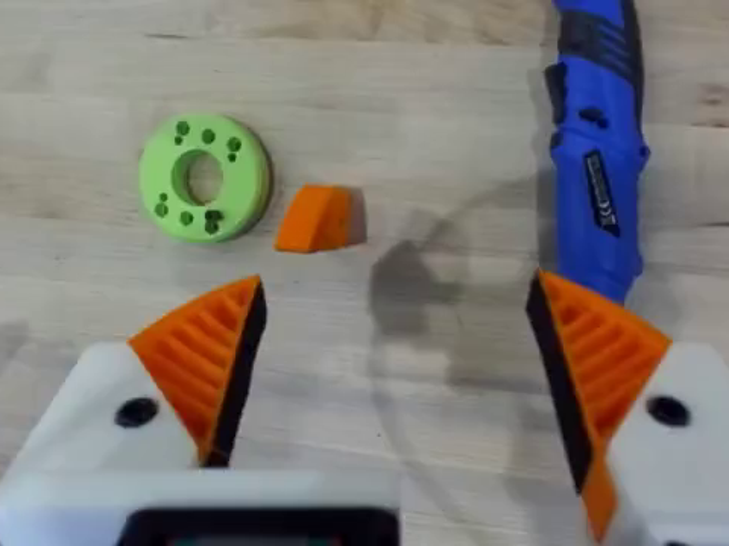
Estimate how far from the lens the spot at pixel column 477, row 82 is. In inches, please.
13.9in.

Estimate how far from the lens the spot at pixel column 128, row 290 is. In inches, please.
16.3in.

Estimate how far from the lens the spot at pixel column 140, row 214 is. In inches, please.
16.0in.

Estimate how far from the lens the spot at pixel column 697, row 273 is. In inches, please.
13.2in.

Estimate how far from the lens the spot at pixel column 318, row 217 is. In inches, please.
12.1in.

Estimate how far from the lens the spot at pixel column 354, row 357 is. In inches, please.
15.1in.

